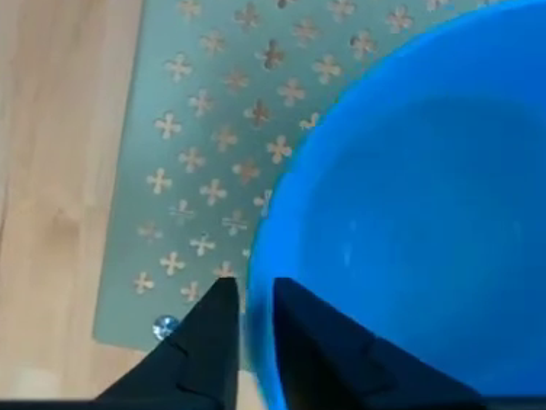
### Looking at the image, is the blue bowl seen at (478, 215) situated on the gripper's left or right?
right

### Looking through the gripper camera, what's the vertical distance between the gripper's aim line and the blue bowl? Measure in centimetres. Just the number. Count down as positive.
-1.0

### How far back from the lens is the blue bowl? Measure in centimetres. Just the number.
13.5

